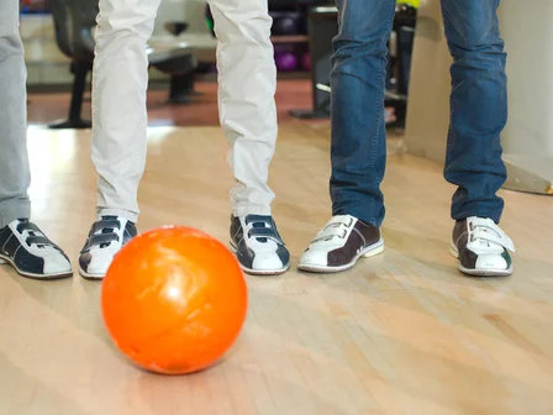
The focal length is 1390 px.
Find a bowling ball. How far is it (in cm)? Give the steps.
Position in the image: (174, 300)
Edge pixels: (166, 373), (183, 227)
Size in the image = sqrt((183 - 166)^2 + (373 - 227)^2) = 147 px
Physical size: about 23.6 cm
Depth = focal length * physical size / size in the image = 1390 * 23.6 / 147 = 223.2 cm
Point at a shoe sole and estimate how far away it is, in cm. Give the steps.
Position in the image: (349, 264)
Edge pixels: (299, 269), (384, 247)
Size in the image = sqrt((384 - 299)^2 + (269 - 247)^2) = 88 px
Physical size: about 18.2 cm
Depth = focal length * physical size / size in the image = 1390 * 18.2 / 88 = 287.5 cm
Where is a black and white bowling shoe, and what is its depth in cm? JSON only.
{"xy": [27, 251], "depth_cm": 277.3}
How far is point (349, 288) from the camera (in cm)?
267.7
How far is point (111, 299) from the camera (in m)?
2.266
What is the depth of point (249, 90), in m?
2.763
